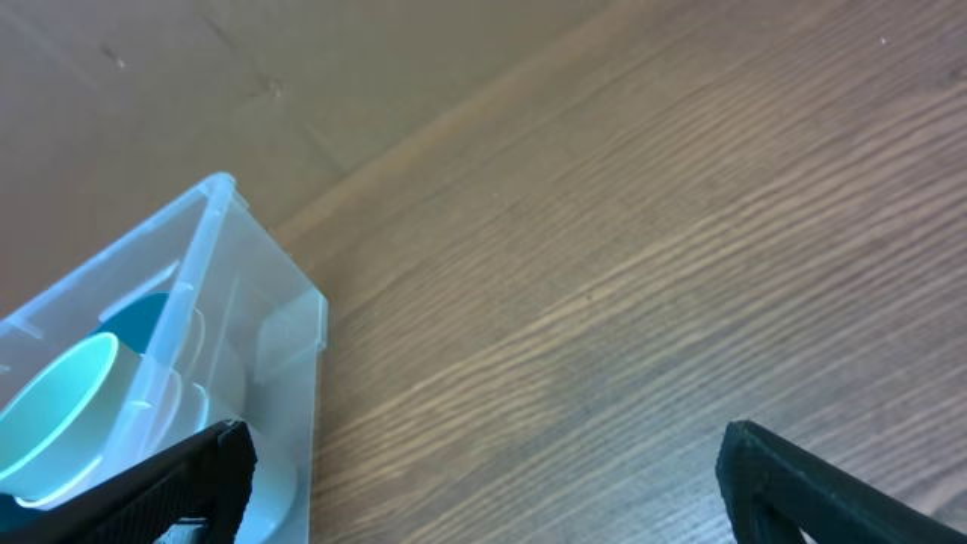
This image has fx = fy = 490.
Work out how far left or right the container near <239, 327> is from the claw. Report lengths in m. 0.154 meters to the left
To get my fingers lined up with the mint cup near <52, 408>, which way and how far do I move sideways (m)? 0.218 meters to the left
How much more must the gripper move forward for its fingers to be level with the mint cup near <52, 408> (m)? About 0.122 meters
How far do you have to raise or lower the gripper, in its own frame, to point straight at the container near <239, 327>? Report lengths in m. 0.091 meters down
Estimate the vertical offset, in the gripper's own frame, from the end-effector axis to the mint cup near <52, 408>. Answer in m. 0.096 meters down
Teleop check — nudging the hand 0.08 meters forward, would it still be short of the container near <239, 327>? Yes
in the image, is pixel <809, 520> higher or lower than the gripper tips Lower
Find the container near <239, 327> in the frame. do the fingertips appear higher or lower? Lower
